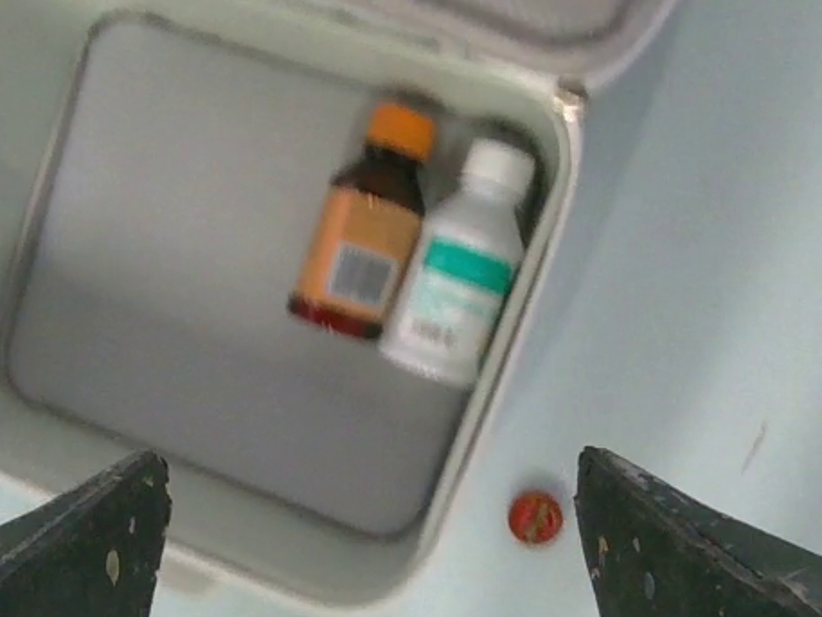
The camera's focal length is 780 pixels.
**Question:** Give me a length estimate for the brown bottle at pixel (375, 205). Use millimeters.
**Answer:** 100

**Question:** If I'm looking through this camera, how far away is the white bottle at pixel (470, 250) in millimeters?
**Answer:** 320

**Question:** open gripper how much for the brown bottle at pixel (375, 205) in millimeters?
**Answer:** 42

